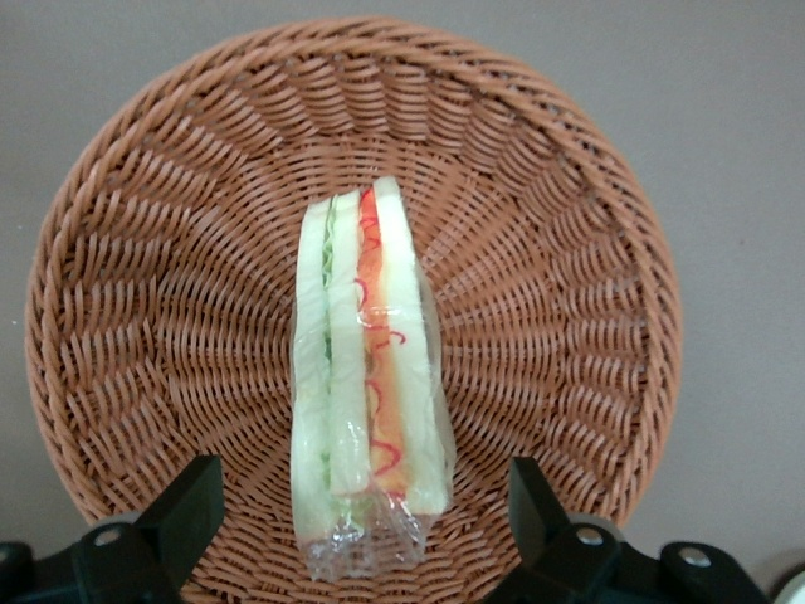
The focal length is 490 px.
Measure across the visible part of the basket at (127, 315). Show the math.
Real size ≈ 28.8 cm
Edge pixels: (25, 310), (679, 310)
Size in the image = 679 − 25 = 654 px
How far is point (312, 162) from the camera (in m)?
0.245
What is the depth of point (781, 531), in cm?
29.3
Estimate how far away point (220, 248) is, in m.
0.253
